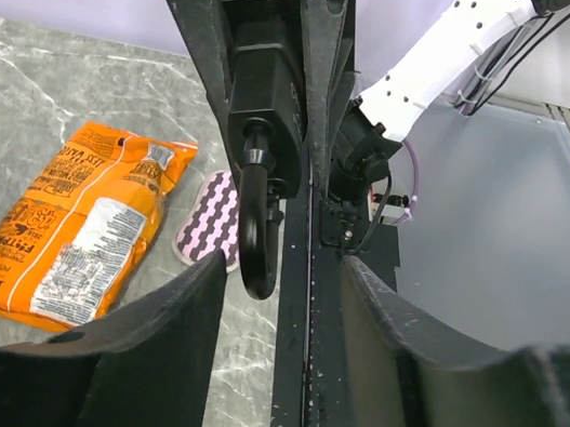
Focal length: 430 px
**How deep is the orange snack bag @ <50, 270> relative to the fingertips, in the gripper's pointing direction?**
Measured along the approach axis, the fingertips are short of the orange snack bag @ <50, 270> by 14.8 cm.

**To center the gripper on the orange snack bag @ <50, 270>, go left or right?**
Relative to my fingers, the orange snack bag @ <50, 270> is on my left.

